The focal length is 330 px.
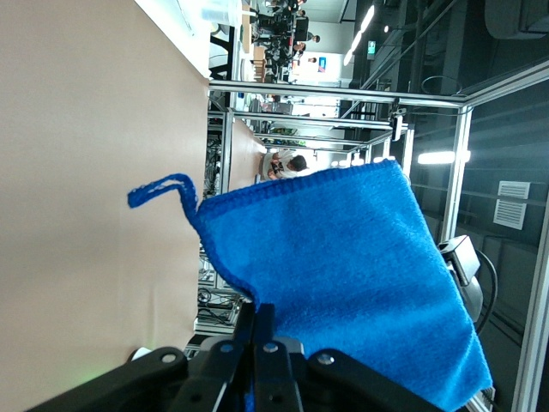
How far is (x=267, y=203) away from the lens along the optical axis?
186 millimetres

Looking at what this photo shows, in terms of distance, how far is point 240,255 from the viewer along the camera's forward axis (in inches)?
6.83

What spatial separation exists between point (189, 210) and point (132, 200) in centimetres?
3.6

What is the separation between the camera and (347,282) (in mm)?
184

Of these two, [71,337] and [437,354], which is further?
[71,337]

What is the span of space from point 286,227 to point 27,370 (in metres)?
0.61

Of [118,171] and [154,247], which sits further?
[154,247]

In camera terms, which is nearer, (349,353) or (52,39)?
(349,353)

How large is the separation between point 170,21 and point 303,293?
43.45 inches

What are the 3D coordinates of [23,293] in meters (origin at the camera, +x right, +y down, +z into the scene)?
(-0.406, 0.133, 0.527)

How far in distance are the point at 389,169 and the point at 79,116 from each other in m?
0.62

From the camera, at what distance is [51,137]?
1.835ft

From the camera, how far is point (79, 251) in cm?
66.3

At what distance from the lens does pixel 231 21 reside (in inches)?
48.75

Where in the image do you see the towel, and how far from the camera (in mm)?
(343,257), 189 mm

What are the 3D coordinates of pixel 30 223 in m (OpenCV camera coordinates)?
(-0.397, 0.022, 0.529)

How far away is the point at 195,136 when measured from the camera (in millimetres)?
1381

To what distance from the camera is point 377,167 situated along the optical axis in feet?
0.72
